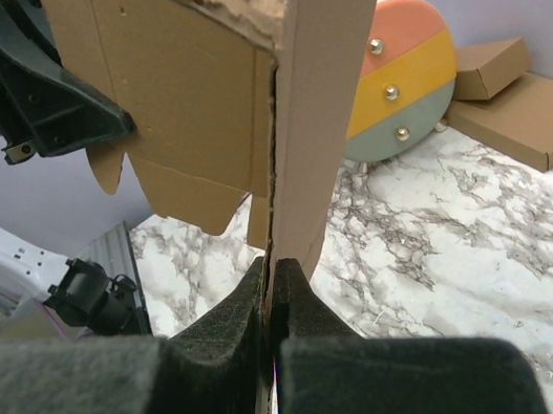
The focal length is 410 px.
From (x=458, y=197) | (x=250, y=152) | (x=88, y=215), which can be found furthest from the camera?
(x=88, y=215)

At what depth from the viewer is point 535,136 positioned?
556 mm

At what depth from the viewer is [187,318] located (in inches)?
26.35

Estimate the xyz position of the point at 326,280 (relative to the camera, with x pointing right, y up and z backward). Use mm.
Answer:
(73, -106, -594)

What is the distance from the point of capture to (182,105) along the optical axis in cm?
23.3

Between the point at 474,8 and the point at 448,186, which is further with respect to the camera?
the point at 474,8

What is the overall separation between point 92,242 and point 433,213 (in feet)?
2.449

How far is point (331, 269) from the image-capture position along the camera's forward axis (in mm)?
604

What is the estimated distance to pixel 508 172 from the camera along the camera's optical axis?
1.893ft

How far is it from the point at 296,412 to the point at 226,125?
210 millimetres

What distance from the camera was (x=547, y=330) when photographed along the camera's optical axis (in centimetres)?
42.1

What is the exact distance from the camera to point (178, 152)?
10.13 inches

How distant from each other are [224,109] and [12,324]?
89.0 centimetres

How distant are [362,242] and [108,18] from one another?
1.554 ft

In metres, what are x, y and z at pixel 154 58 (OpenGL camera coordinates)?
(-0.064, 0.079, -0.221)

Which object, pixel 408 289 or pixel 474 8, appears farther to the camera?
pixel 474 8

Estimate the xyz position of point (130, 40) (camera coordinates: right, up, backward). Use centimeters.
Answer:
(-7.7, 8.8, -22.0)

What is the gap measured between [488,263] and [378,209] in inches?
7.39

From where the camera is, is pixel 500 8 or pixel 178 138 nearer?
pixel 178 138

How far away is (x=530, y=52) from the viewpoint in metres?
0.622

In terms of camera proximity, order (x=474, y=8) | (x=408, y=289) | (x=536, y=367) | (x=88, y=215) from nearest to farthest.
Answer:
(x=536, y=367)
(x=408, y=289)
(x=474, y=8)
(x=88, y=215)

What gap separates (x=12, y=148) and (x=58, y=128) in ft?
0.109

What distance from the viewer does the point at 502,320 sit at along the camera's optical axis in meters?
0.449
